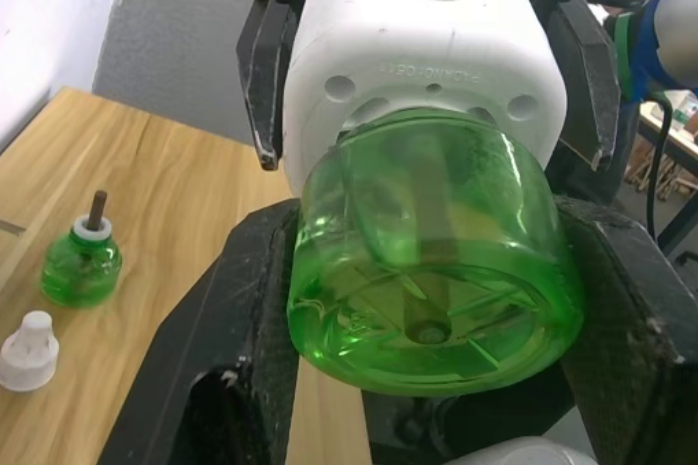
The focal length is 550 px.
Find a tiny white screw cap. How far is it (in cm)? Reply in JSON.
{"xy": [29, 350], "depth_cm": 27.7}
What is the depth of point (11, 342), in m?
0.282
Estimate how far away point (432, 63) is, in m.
0.090
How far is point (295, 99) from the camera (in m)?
0.096
